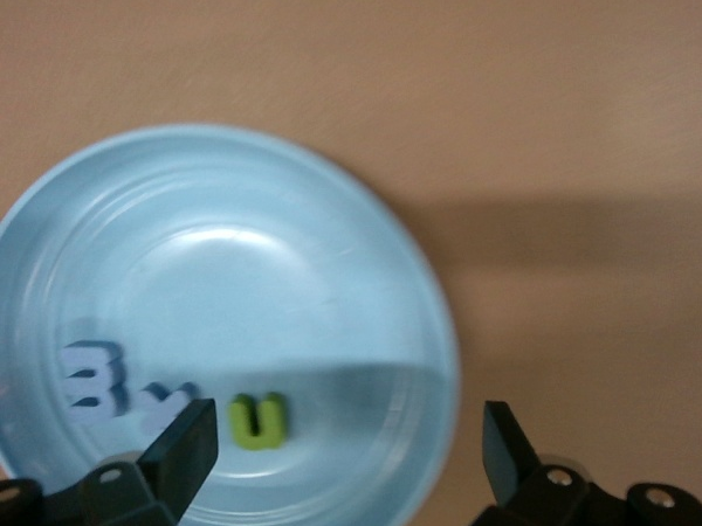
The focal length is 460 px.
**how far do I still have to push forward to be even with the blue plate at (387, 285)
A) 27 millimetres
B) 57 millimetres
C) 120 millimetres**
A

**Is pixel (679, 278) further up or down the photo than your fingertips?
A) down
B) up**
B

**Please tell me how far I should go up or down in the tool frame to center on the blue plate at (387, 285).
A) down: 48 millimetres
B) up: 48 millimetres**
B

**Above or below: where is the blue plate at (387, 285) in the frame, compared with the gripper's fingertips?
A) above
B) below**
A

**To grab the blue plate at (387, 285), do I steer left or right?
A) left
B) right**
B

